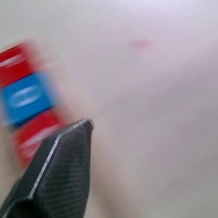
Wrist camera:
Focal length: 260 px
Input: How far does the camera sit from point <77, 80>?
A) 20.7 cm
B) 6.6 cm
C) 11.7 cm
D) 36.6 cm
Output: A
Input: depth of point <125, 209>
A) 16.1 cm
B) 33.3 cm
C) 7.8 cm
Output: A
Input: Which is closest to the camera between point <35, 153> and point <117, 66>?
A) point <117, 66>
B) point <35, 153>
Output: B
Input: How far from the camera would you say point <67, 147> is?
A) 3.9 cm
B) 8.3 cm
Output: B
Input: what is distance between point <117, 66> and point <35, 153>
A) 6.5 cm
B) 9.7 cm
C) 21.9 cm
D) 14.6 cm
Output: D
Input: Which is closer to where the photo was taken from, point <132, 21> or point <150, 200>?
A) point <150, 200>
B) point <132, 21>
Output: A
